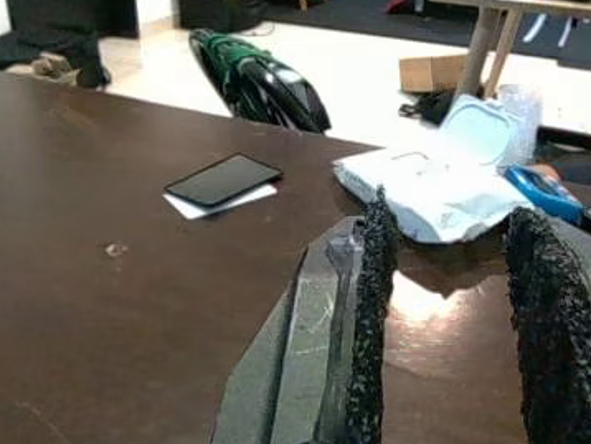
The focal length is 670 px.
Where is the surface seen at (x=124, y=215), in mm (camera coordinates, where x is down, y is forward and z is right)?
(-6, 522, -126)

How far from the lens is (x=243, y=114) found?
2.743 feet

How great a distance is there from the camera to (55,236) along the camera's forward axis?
0.50 meters

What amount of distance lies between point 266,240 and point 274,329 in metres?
0.41

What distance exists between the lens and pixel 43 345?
400 millimetres

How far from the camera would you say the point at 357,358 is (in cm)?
7.6

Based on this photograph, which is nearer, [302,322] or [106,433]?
[302,322]

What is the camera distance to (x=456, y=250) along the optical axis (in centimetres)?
46.7

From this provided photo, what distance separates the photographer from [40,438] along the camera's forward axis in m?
0.34

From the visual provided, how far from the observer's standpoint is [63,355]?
1.286ft

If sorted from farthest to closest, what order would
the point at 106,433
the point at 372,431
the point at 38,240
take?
1. the point at 38,240
2. the point at 106,433
3. the point at 372,431

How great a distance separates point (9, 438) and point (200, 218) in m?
0.21

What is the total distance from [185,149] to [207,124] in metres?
0.07

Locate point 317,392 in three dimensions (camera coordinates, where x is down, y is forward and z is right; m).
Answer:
(0.018, 0.072, 0.003)

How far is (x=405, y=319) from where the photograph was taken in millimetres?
404

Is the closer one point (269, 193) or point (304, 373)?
point (304, 373)

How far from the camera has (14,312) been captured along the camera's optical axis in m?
0.42

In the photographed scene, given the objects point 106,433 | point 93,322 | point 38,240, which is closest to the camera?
point 106,433

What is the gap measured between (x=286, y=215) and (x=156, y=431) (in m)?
0.22

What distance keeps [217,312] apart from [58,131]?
0.33m

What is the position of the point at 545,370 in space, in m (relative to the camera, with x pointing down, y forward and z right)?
(0.019, 0.082, 0.031)

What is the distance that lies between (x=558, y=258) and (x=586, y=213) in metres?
0.43

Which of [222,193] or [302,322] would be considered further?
[222,193]
